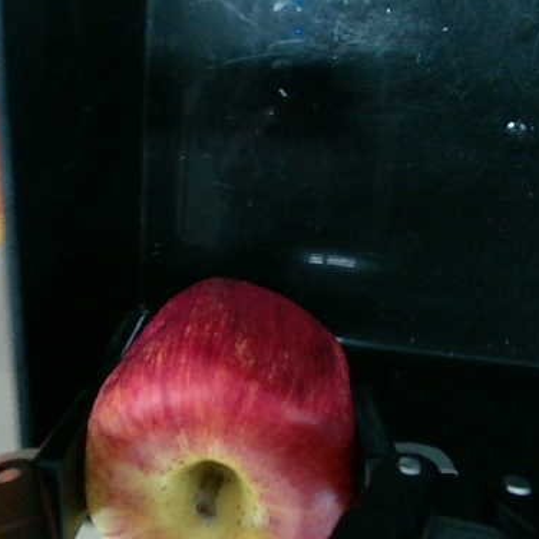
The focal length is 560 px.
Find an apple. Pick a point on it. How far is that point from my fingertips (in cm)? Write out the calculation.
Where the fingertips would meet: at (227, 411), depth: about 16.4 cm
Apple: at (221, 430), depth: about 11.1 cm
Forward = object depth - fingertip depth = 11.1 - 16.4 = -5.3 cm
Right of the fingertips: about 0.2 cm
Down from the fingertips: about -1.6 cm
Straight-line distance = sqrt(forward^2 + right^2 + down^2) = sqrt((-5.3)^2 + 0.2^2 + (-1.6)^2) = 5.5 cm
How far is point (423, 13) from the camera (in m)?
0.203
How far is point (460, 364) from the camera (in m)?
0.254
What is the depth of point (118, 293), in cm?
22.4
